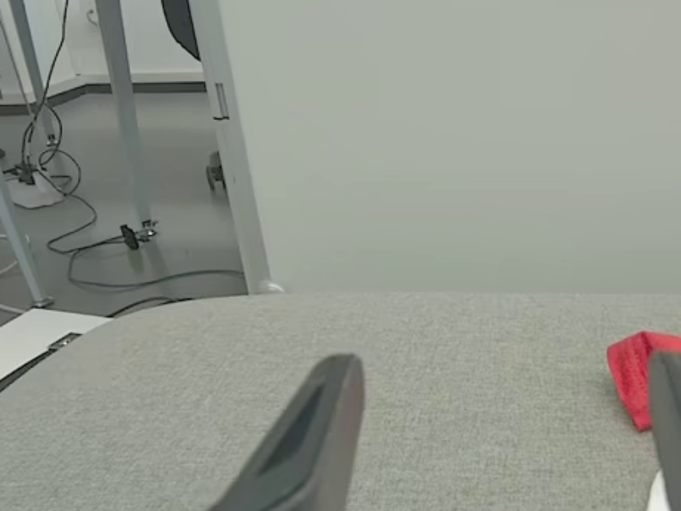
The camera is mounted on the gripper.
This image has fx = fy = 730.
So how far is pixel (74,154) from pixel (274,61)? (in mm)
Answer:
1863 mm.
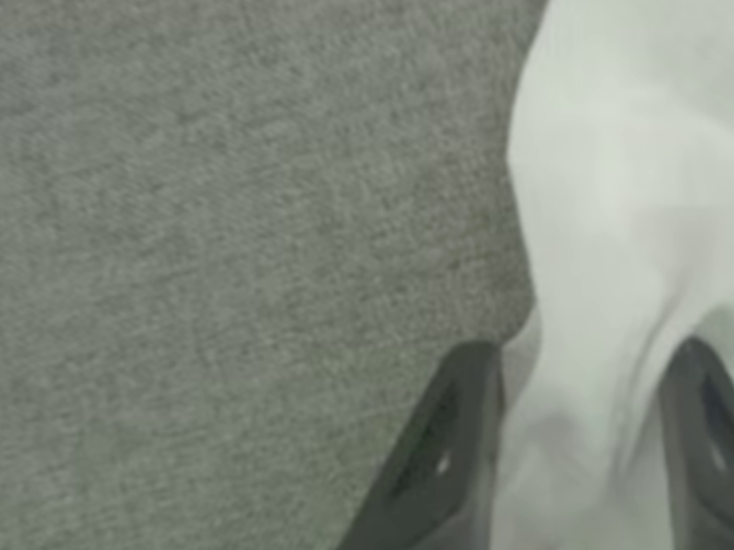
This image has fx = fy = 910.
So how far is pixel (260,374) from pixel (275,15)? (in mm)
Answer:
46 mm.
